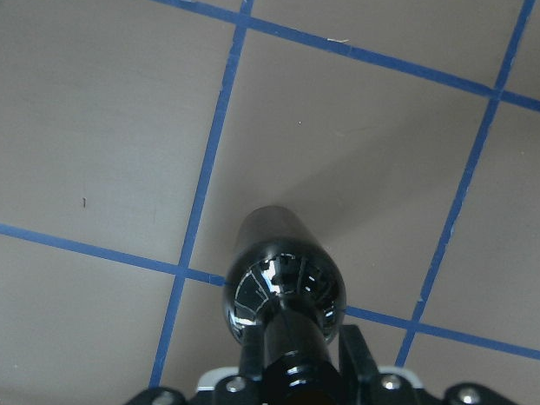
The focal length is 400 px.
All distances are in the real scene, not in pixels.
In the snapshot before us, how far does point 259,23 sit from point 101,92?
0.153 m

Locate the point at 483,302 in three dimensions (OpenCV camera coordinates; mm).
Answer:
(217, 102, 406)

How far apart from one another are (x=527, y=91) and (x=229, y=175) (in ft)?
0.940

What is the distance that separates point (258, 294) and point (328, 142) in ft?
0.649

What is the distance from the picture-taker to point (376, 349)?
412mm

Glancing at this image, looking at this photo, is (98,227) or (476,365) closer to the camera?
(98,227)

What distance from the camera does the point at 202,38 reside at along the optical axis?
13.91 inches

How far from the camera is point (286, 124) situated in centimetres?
36.9

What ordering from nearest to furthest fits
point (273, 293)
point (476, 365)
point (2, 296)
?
point (273, 293) → point (2, 296) → point (476, 365)

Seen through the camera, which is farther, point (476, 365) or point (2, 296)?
point (476, 365)

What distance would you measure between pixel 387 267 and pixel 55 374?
35.3cm

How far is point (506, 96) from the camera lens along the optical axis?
369 millimetres

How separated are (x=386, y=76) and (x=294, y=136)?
99mm

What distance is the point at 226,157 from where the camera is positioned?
373mm

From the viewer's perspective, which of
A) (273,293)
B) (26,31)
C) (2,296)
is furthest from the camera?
(2,296)

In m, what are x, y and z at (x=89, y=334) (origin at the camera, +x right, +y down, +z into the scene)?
(-0.180, 0.132, 0.401)

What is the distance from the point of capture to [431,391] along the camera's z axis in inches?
16.67

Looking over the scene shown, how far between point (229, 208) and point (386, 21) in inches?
8.64

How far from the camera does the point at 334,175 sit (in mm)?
378

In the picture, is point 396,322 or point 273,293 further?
point 396,322

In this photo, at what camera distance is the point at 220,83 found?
361 millimetres

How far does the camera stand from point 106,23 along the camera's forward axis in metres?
0.349

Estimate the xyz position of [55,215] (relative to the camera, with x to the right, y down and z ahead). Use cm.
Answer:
(-20.1, 1.2, 37.8)
